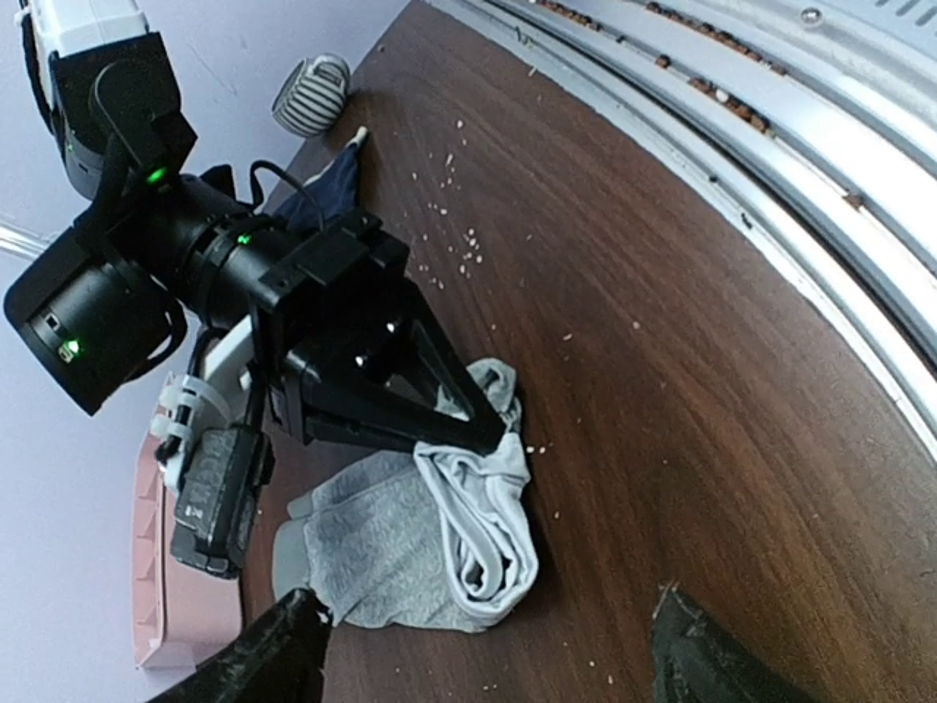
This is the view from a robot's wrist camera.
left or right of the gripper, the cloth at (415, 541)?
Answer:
left
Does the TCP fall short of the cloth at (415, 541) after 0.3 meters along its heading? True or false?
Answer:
false
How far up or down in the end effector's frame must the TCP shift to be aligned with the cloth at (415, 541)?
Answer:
0.088 meters down
